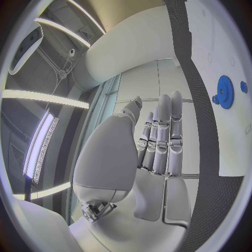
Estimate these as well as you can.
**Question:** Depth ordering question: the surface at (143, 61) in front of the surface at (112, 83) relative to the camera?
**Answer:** Yes

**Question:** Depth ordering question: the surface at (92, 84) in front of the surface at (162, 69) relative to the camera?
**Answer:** No

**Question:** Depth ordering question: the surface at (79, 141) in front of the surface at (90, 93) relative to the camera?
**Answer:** Yes

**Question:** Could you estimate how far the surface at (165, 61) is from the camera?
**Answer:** 119.5 centimeters

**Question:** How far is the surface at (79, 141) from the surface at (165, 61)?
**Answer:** 222.0 centimeters

